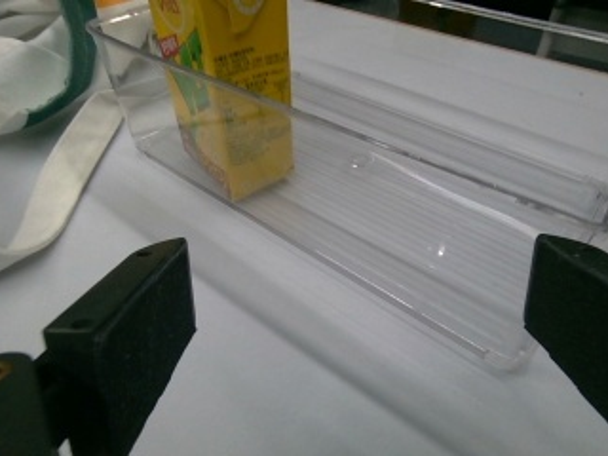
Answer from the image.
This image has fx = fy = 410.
Q1. Note to self: check how much farther point <71, 101> is from the camera than the carton at pixel <251, 63>. Answer in a sentence.
A1. Point <71, 101> is 106 millimetres farther back.

Q2. How far apart, point to point, are point <460, 352> and the carton at pixel <251, 63>? Tell me briefly.
A2. Around 152 millimetres.

Q3. If I'm looking through this camera, how far away is point <320, 299>? Tell me briefly.
A3. About 184 millimetres.

Q4. Looking at this photo, what's the depth of point <253, 420>? Answer in a sentence.
A4. I'd estimate 147 millimetres.

Q5. quick check: point <181, 411> or point <578, 194> closer to cam? Answer in a sentence.
A5. Point <181, 411> sits closer.

